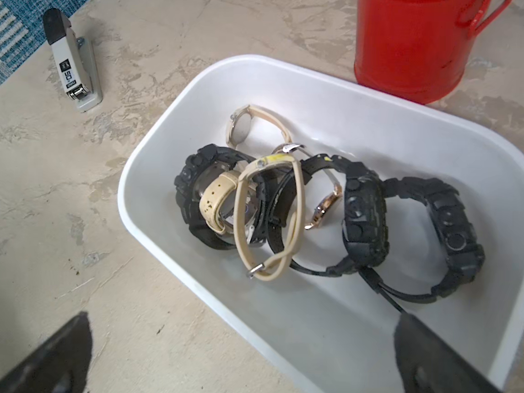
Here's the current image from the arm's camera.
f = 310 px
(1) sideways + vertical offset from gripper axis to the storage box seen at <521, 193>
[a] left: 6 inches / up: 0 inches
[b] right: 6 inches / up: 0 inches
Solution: b
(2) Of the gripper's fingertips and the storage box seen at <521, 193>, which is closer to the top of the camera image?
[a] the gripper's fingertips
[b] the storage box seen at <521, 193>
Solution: b
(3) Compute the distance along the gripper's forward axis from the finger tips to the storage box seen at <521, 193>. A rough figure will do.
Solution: 3 inches
